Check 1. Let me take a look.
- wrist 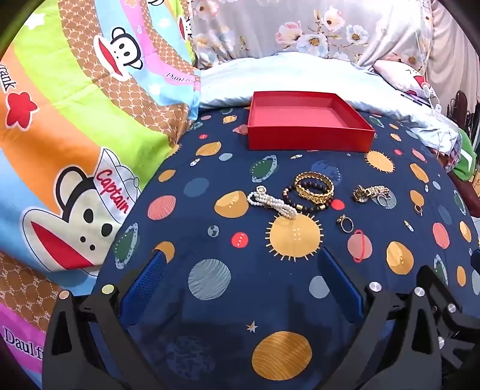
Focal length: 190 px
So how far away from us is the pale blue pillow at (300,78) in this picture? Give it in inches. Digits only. 23.6
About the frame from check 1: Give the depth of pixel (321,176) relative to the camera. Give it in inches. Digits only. 10.1
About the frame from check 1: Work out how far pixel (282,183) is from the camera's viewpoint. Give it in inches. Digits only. 10.3
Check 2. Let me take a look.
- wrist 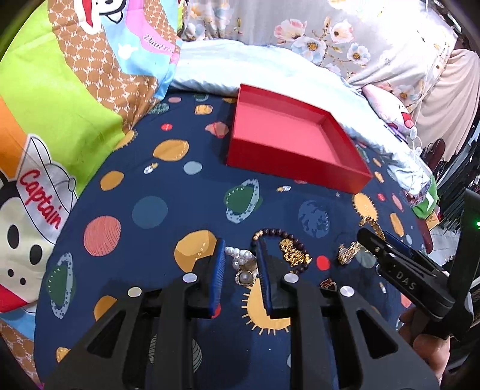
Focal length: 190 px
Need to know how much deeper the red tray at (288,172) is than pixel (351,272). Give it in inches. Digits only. 2.5
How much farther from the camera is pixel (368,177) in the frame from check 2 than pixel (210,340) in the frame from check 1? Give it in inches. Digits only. 4.8
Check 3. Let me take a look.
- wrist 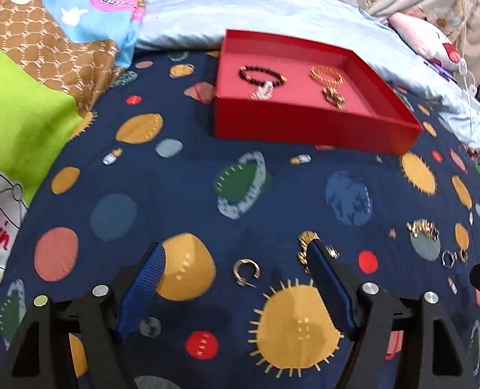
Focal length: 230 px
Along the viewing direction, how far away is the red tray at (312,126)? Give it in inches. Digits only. 8.1
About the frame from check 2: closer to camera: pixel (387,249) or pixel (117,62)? pixel (387,249)
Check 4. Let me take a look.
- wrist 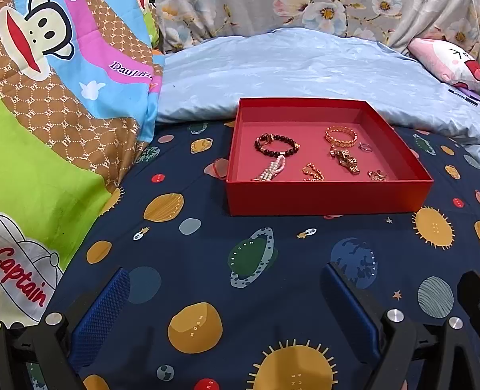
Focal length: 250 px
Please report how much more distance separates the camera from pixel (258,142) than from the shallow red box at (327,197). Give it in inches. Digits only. 5.2
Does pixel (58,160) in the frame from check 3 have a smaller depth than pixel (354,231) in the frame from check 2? Yes
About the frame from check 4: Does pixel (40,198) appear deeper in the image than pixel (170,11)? No
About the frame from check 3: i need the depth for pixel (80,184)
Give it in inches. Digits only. 6.9
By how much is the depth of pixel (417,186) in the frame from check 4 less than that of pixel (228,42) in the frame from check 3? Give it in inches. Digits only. 4.2
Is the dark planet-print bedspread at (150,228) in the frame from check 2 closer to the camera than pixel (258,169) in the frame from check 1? Yes
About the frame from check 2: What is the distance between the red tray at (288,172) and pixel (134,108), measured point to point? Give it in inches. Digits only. 11.7
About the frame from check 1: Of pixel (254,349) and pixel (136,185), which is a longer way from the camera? pixel (136,185)
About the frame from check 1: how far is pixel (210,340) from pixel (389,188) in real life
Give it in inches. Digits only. 12.7
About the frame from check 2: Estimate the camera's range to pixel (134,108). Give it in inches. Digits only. 11.0
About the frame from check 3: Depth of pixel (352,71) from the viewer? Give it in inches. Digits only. 13.4
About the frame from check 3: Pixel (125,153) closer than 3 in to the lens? No
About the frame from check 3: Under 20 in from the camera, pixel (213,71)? Yes
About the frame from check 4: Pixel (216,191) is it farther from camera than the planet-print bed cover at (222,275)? Yes
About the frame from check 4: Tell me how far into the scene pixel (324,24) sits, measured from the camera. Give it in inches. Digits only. 36.2
